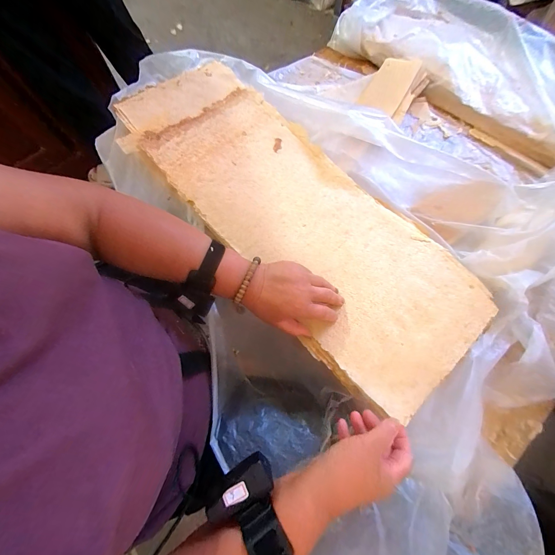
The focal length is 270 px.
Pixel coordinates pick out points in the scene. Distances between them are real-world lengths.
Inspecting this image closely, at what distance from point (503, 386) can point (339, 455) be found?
13.44 inches

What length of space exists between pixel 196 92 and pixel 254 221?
0.361 m

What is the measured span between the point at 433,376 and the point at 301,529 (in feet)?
0.853

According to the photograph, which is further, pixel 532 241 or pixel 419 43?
pixel 419 43

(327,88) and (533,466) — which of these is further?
(327,88)

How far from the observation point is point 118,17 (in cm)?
84.3

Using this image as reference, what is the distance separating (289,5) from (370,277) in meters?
2.351

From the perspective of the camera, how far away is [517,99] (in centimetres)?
66.0

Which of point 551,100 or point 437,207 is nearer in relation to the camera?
point 437,207

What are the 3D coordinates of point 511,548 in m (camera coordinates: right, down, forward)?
(0.285, 0.330, 0.327)

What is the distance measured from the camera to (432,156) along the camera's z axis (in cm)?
50.1

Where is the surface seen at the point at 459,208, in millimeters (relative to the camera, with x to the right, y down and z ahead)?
(387, -147, 572)

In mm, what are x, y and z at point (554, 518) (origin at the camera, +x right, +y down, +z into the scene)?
(540, 469, 524)

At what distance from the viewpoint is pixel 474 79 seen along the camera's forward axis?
70.7cm

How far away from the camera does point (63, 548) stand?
0.160 m

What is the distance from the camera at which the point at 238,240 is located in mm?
497

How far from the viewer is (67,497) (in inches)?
6.68

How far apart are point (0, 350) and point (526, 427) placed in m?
0.684

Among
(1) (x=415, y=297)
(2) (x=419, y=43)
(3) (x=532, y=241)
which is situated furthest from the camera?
(2) (x=419, y=43)

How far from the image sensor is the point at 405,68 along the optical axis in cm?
72.4

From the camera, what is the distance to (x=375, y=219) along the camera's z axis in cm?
50.1

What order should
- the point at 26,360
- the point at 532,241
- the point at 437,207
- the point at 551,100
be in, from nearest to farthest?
the point at 26,360 → the point at 532,241 → the point at 437,207 → the point at 551,100

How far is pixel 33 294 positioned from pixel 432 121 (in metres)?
0.911
